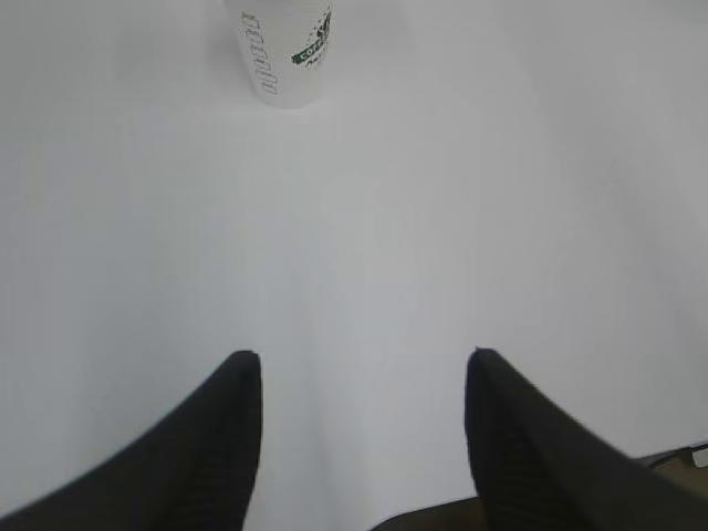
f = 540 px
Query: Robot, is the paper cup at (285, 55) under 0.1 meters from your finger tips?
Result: No.
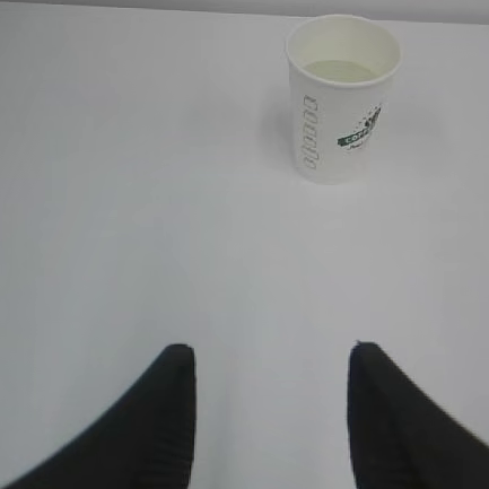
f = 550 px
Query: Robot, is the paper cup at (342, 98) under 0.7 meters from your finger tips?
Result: Yes.
